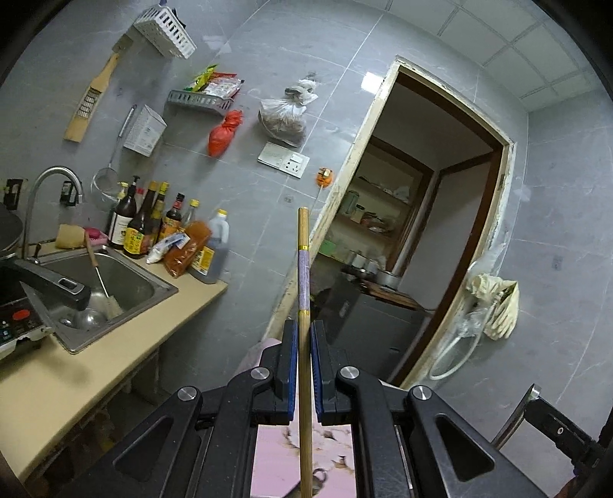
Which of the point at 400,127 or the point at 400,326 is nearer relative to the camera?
the point at 400,326

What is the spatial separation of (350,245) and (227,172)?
1.58m

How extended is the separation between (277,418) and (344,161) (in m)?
0.85

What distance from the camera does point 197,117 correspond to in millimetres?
748

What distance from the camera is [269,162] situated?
0.78 meters

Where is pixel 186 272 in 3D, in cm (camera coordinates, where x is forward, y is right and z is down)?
(76.9, -41.4, 1.9)

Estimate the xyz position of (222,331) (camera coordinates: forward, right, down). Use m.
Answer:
(0.895, -0.325, 0.263)

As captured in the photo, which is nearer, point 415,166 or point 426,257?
point 426,257

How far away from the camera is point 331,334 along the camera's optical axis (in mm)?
1355

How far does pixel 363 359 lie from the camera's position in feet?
4.26

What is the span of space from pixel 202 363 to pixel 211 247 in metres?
0.55

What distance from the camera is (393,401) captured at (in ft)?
0.22

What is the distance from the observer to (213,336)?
898mm

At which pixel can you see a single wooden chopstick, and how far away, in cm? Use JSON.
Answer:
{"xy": [304, 290], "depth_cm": 13.9}

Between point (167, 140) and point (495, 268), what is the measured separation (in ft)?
4.98

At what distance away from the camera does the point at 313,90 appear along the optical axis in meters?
0.70

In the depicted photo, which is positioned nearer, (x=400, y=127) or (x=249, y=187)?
(x=249, y=187)

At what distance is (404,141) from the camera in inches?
71.98
